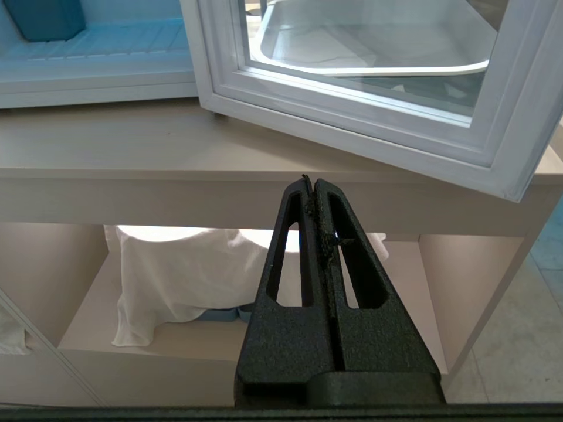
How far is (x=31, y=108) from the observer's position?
554mm

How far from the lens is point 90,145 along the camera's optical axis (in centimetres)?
47.6

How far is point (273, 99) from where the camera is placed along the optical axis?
420 mm

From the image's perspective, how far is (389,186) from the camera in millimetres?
424

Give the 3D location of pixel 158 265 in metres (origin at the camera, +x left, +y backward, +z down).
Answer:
(0.238, -0.736, 0.105)

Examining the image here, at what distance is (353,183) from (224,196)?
0.150 metres

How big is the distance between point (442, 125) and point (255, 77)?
0.208 meters

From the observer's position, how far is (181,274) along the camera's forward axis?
0.746 m

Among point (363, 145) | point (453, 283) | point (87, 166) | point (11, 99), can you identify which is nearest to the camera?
point (363, 145)

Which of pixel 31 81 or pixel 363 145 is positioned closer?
pixel 363 145

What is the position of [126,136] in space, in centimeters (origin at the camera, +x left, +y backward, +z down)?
(19.9, -48.8, -9.5)

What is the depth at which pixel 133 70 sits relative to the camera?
515mm

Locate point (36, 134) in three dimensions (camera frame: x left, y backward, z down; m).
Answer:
(0.323, -0.501, -0.101)

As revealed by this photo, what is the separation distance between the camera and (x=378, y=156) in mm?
380

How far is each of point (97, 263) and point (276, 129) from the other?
0.727m

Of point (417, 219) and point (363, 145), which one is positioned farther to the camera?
point (417, 219)

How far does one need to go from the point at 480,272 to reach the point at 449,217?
22.4 centimetres

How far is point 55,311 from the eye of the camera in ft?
2.676

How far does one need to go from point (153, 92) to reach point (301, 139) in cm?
22.3

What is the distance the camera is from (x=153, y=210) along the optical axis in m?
0.484

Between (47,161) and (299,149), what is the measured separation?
0.305 metres

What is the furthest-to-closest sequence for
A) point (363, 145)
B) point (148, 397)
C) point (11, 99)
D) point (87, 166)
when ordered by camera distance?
point (148, 397), point (11, 99), point (87, 166), point (363, 145)

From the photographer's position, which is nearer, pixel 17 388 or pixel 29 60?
pixel 29 60
